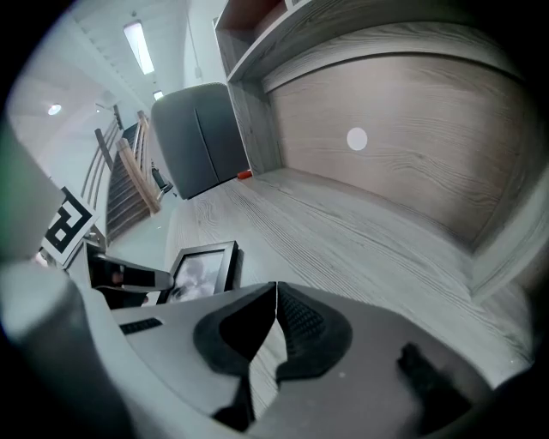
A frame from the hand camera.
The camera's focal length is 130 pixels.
Question: Calculate the distance from the point at (174, 258) to the point at (335, 204).
1: 0.647m
2: 0.180m
3: 0.341m
Answer: 3

Question: Work out which of the point at (248, 268) and the point at (190, 173) is closer to the camera.
1: the point at (190, 173)
2: the point at (248, 268)
Answer: 2

Question: please estimate depth for the point at (174, 258)
1: 0.210m
2: 0.077m
3: 0.127m
4: 0.348m
Answer: 1

Question: With the point at (335, 204) as zero, what's the depth of the point at (183, 196)?
1: 0.257m
2: 0.664m
3: 0.413m
Answer: 1

Question: Checking: how far is the point at (248, 268) from the point at (264, 291)?
1: 0.043m
2: 0.089m
Answer: 2

